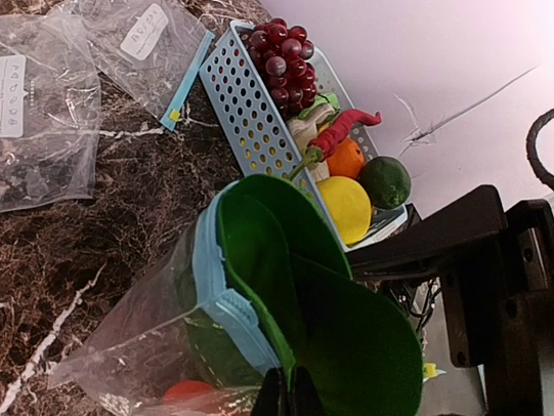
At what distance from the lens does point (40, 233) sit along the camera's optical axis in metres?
0.212

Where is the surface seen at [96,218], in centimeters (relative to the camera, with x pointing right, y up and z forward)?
(-14.1, -0.9, 25.1)

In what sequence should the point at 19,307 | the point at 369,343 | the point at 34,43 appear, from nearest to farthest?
1. the point at 369,343
2. the point at 19,307
3. the point at 34,43

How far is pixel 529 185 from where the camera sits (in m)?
0.612

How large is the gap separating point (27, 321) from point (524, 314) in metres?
0.267

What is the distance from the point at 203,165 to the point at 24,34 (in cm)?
22.8

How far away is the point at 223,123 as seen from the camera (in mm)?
393

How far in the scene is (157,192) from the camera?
303 millimetres

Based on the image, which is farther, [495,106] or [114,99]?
[495,106]

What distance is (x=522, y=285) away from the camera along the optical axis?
111 mm

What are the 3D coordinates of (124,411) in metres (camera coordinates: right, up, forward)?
(-0.096, -0.128, 0.181)

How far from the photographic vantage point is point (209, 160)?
367 millimetres

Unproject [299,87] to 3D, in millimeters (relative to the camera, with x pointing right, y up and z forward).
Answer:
(24, 128, 359)

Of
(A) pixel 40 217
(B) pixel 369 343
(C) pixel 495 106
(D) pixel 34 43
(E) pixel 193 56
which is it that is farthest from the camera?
(C) pixel 495 106

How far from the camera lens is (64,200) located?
234 millimetres

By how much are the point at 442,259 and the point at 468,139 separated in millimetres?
641

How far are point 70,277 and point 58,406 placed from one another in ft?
0.300

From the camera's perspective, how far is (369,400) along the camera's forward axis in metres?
0.113

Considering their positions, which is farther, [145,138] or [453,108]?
[453,108]

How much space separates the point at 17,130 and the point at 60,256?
0.325ft

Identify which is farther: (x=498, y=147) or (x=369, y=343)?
(x=498, y=147)

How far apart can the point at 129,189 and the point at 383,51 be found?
60.1 cm

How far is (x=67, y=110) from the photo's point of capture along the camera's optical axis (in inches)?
10.17
